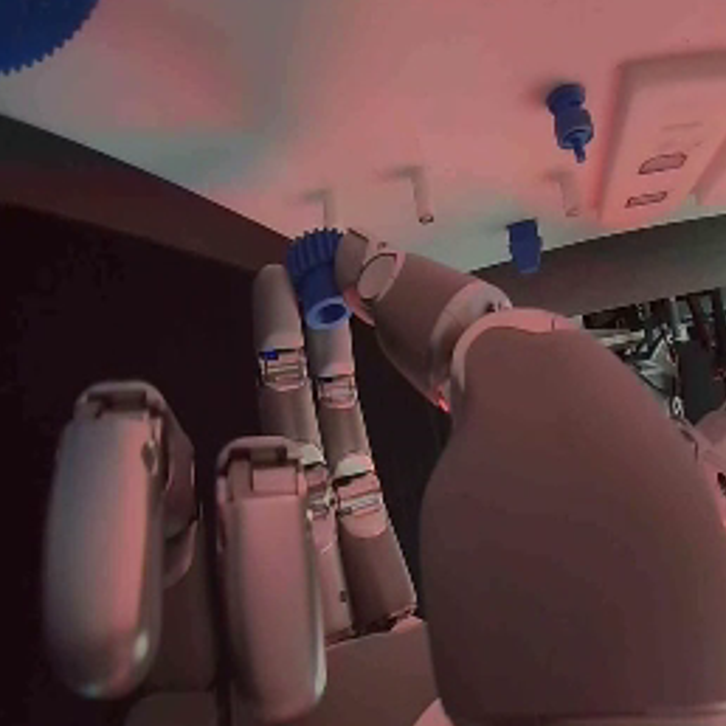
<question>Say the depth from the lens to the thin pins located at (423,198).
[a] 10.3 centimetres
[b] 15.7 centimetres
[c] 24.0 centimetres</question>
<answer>[b]</answer>
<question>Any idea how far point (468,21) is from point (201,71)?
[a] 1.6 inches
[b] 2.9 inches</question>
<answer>[b]</answer>
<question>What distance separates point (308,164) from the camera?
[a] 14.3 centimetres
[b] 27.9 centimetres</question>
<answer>[a]</answer>
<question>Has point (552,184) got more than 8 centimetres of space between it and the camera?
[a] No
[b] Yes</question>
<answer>[b]</answer>
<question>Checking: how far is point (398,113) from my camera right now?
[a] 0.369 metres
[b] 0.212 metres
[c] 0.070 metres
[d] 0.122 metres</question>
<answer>[d]</answer>
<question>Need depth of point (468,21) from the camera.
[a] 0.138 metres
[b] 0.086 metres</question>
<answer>[b]</answer>
